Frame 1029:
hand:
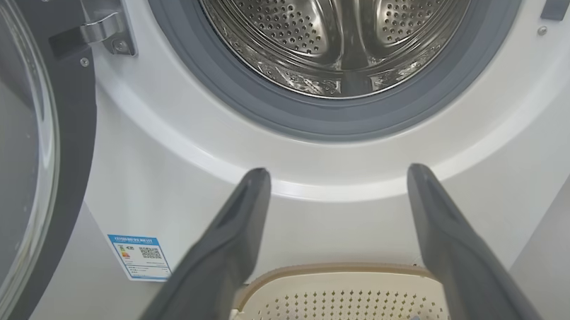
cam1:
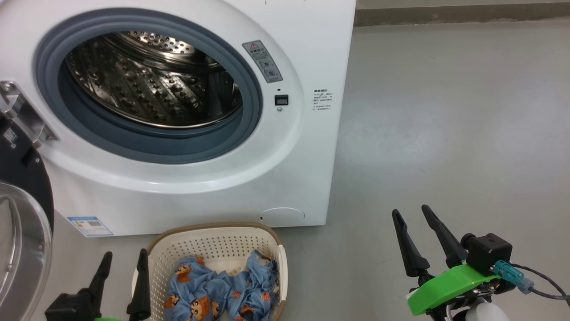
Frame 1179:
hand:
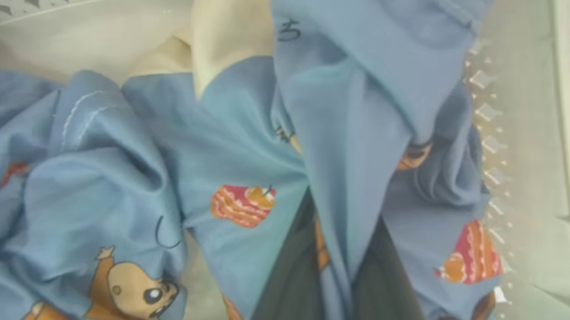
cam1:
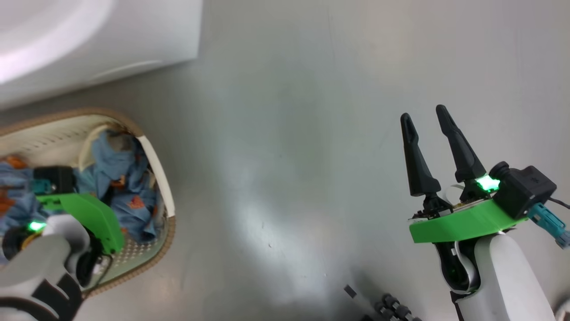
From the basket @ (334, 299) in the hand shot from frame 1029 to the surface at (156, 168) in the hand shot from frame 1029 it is 27.2 cm.
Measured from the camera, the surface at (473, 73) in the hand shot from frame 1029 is 30.4 cm away.
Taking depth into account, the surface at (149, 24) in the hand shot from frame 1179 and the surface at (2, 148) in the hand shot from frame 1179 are 7.4 cm apart.
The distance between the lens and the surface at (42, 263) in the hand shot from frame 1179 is 13.3 cm.
